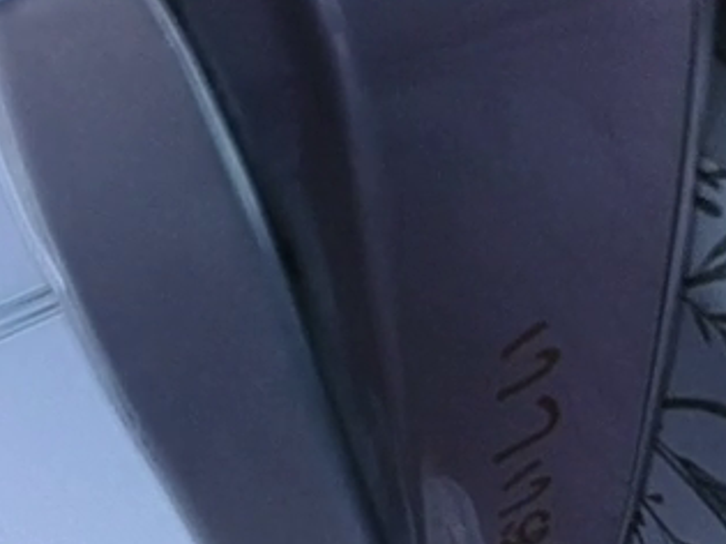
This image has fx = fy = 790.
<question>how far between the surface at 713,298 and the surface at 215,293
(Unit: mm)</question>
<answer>69 millimeters</answer>
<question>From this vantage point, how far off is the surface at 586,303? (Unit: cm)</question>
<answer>8.5 centimeters</answer>
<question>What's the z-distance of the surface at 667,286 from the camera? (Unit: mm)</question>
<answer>90 millimeters</answer>
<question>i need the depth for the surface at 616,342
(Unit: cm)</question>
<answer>9.1 centimeters</answer>
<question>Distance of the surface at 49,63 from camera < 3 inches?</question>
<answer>Yep</answer>
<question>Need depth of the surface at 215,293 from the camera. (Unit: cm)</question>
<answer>5.5 centimeters</answer>
